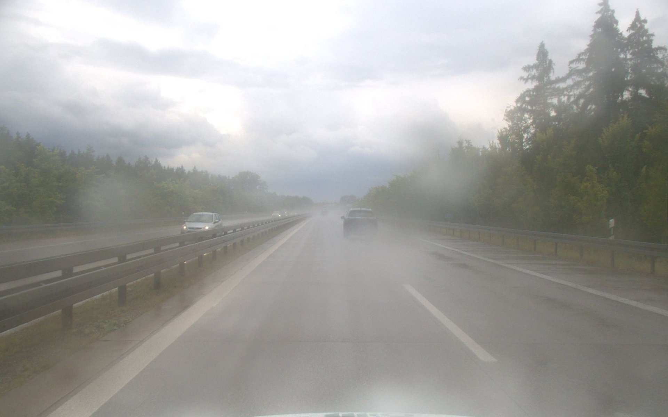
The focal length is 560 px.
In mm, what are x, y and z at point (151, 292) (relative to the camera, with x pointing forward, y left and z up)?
(10538, 3532, -1570)

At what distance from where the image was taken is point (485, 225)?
135 feet

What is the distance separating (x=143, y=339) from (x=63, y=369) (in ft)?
3.30

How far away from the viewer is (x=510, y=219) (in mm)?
34811

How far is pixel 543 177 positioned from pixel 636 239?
1378cm

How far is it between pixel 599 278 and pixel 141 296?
13.0m

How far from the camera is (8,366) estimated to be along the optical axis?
5.70 m

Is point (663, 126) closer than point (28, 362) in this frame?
No

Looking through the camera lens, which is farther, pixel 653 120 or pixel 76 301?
pixel 653 120

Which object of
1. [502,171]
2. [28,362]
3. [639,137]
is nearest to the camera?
[28,362]

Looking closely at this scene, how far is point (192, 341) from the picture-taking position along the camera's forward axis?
650 cm

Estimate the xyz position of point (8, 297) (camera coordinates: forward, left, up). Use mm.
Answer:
(6297, 3714, -987)

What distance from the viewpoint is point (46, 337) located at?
689 cm

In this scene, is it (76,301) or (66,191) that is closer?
(76,301)

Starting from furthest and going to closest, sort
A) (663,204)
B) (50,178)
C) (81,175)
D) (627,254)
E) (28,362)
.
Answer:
(81,175)
(50,178)
(663,204)
(627,254)
(28,362)

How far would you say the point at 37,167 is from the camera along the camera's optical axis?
127 ft

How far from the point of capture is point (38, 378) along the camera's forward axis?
5134 mm

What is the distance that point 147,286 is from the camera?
35.8 ft

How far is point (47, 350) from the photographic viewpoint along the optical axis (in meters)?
5.58

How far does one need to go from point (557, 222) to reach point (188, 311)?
23561 millimetres

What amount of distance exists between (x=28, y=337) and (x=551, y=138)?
27654 mm

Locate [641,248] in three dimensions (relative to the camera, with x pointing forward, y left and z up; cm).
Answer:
(1641, -881, -121)

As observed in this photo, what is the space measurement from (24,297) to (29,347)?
1379 millimetres
